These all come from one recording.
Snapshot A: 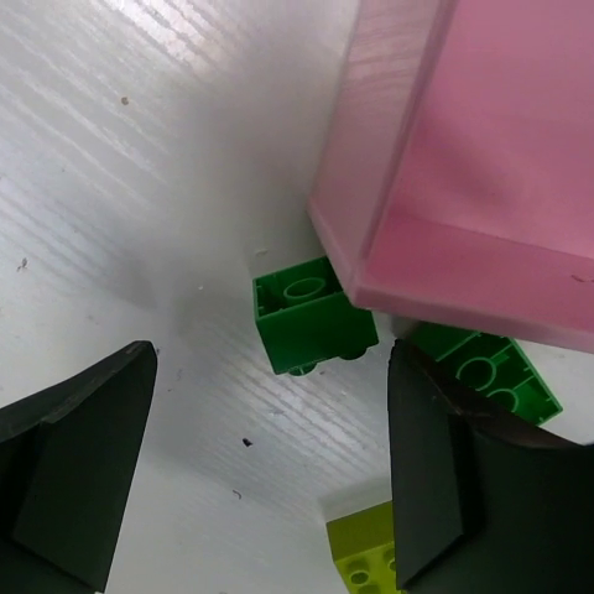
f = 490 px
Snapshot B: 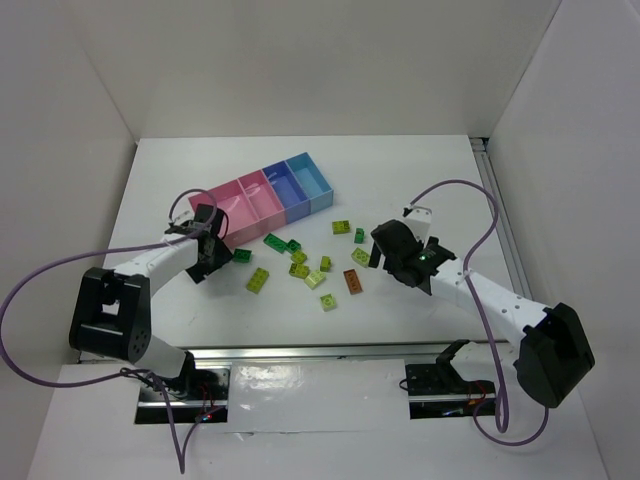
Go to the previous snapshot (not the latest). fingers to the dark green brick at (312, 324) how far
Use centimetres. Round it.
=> 3 cm
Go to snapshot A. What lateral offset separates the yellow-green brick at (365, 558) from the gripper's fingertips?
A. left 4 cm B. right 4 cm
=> B.
